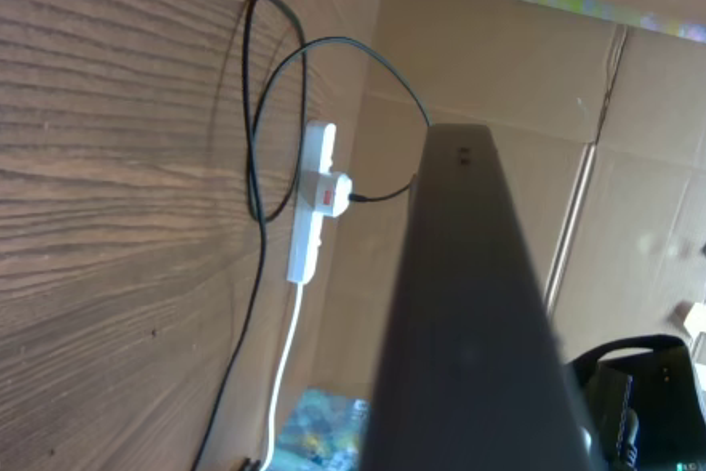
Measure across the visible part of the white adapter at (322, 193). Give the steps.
True span ≈ 20.2 cm
Opposite edges: (310, 278), (333, 124)
Apparent span = √((333 - 310)² + (278 - 124)²) = 156 px
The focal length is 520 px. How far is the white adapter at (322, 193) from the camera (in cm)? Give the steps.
Distance = focal length · true span / apparent span = 520 · 20.2 / 156 = 67.3 cm
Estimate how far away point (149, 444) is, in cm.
36.8
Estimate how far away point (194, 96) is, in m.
0.327
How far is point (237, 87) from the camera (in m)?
0.389
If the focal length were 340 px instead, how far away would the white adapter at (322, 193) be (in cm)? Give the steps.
Distance = focal length · true span / apparent span = 340 · 20.2 / 156 = 44.0 cm
